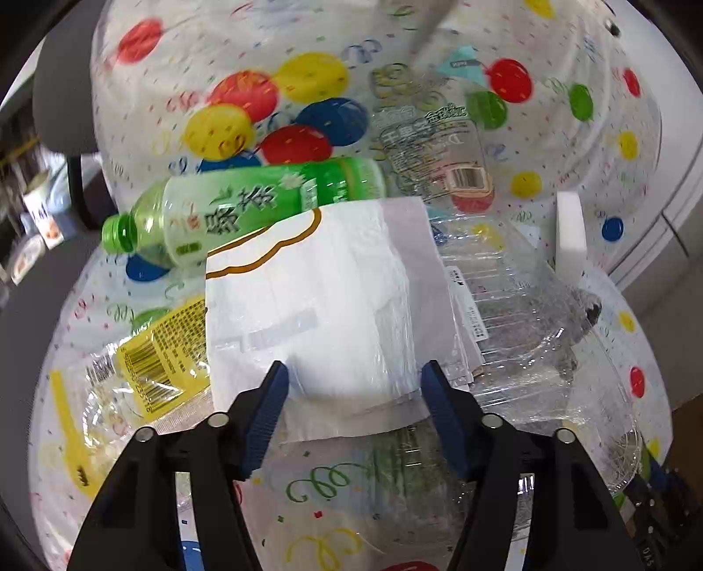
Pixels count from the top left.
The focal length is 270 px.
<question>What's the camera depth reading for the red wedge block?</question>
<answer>not visible</answer>
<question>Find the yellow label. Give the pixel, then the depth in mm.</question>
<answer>[150, 352], 117 millimeters</answer>
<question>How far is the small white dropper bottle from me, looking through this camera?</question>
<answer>not in this picture</answer>
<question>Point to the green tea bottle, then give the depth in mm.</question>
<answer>[246, 211], 145 millimeters</answer>
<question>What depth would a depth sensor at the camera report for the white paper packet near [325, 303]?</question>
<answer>112 millimeters</answer>
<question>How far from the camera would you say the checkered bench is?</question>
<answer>not in the image</answer>
